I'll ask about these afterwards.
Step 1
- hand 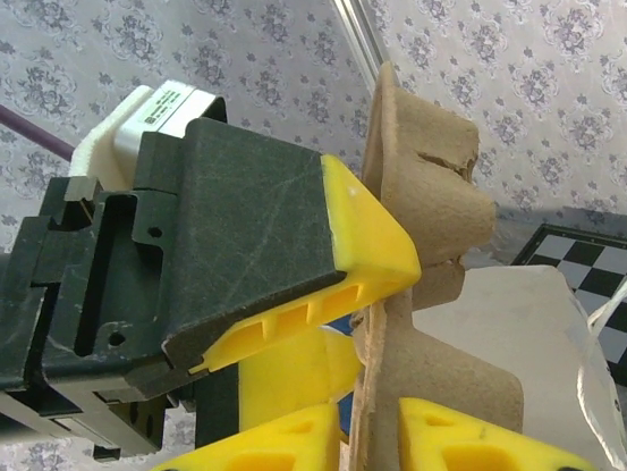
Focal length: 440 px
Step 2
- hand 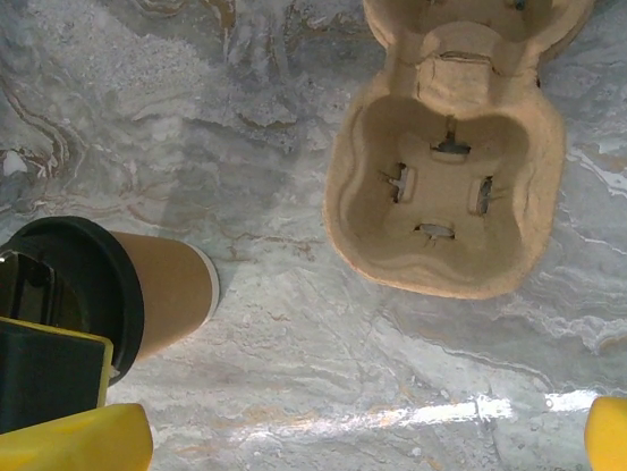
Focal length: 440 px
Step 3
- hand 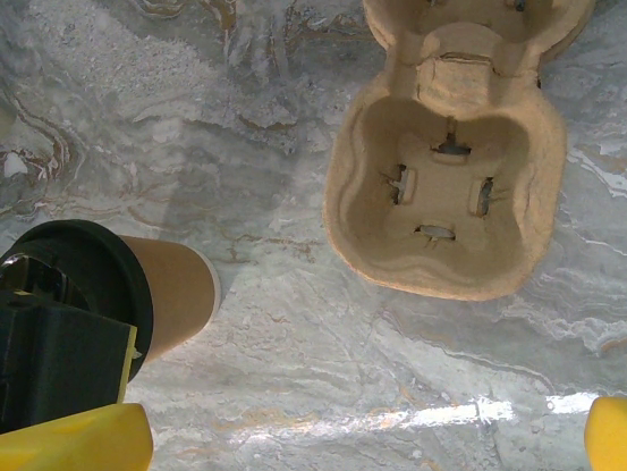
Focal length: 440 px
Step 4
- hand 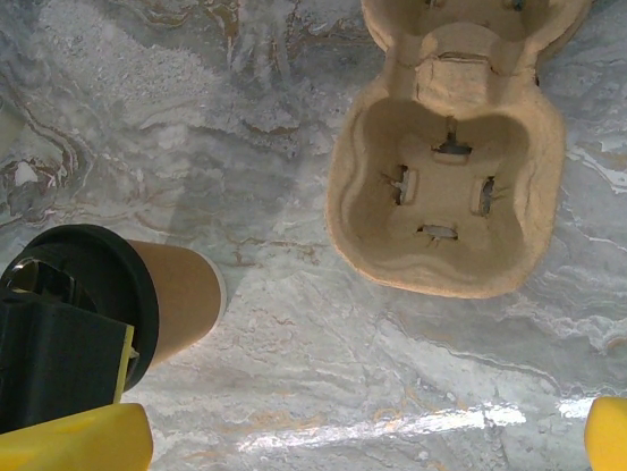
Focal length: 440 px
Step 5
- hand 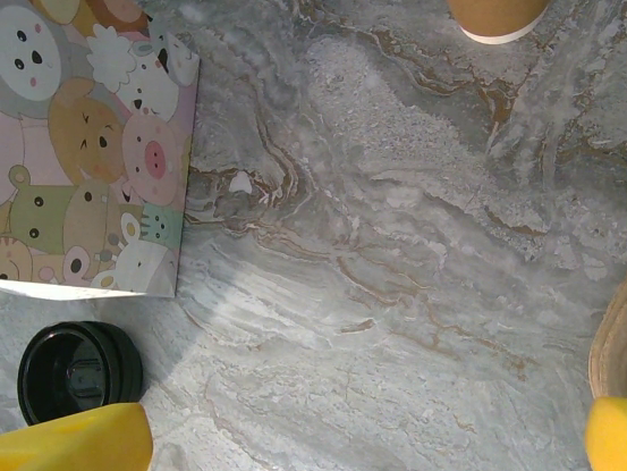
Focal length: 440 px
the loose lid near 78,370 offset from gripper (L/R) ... Left: 22.6 cm
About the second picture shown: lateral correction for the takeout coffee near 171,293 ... Left
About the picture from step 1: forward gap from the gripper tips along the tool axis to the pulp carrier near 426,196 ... 7.3 cm
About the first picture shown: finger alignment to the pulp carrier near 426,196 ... Right: 2.0 cm / up: 2.6 cm
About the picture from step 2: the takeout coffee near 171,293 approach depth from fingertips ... 13.5 cm
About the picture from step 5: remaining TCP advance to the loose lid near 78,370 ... 20.6 cm
